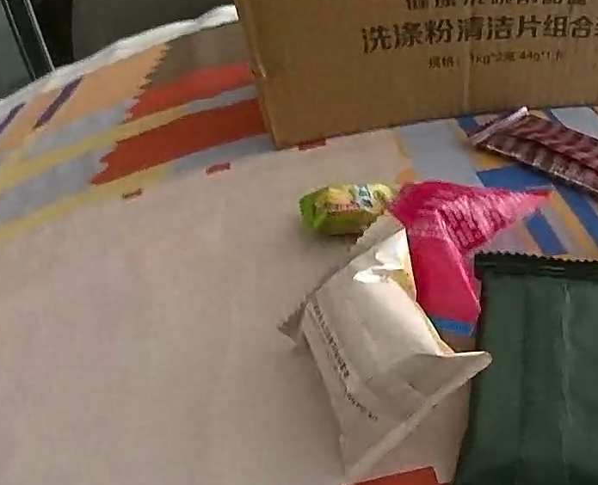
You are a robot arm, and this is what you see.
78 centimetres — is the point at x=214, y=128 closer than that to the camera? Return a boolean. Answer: True
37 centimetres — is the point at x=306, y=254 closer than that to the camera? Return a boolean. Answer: True
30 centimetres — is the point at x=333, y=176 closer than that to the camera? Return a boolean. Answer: True
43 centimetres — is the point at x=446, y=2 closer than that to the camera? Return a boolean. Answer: True
